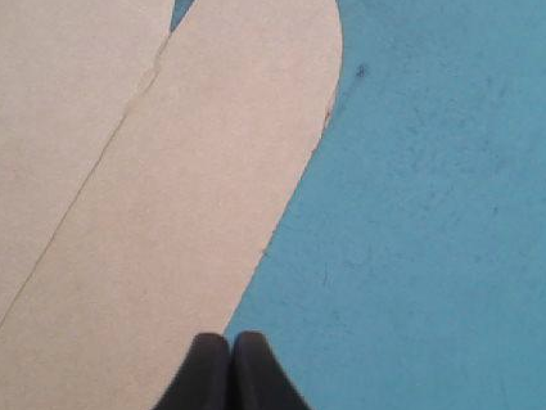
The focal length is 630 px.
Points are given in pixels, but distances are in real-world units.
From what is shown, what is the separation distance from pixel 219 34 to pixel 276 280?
0.454ft

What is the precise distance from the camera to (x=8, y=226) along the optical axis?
0.297 m

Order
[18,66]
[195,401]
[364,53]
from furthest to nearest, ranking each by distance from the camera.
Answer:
[364,53] > [18,66] > [195,401]

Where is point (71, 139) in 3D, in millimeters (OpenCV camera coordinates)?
(-102, -33, 314)

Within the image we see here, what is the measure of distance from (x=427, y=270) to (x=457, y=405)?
7.3 centimetres

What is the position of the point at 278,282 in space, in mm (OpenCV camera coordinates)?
(3, 41, 336)

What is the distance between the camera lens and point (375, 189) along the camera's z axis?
1.185 ft

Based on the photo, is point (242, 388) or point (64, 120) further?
point (64, 120)

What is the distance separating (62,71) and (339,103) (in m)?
0.152

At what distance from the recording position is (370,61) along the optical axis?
0.374 meters

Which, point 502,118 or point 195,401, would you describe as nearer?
point 195,401

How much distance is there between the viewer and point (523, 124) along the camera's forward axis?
0.396 meters

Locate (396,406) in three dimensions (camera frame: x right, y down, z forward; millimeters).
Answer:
(65, 107, 343)

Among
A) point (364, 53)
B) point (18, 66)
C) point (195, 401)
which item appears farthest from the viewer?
point (364, 53)

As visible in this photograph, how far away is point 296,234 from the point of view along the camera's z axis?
13.51 inches

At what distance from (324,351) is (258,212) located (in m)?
0.081

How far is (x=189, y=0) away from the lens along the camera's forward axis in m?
0.347

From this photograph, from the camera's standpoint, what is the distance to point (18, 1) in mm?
316

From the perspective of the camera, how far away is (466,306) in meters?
0.365

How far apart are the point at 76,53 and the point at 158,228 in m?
0.100

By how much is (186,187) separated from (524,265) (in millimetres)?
200

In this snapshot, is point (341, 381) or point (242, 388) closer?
point (242, 388)

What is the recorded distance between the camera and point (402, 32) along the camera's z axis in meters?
0.383
